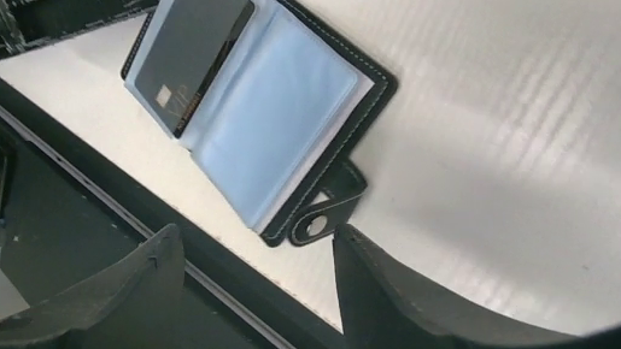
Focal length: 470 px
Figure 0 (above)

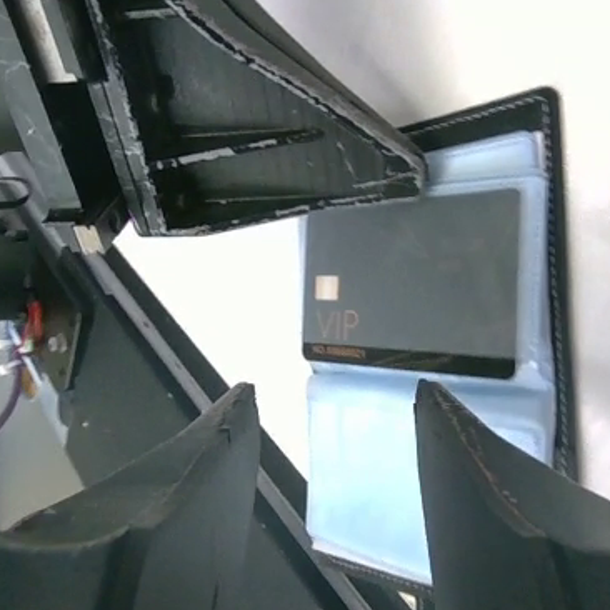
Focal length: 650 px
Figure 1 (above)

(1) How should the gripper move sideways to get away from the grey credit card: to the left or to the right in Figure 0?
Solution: Right
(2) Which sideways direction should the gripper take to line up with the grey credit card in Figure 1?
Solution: Right
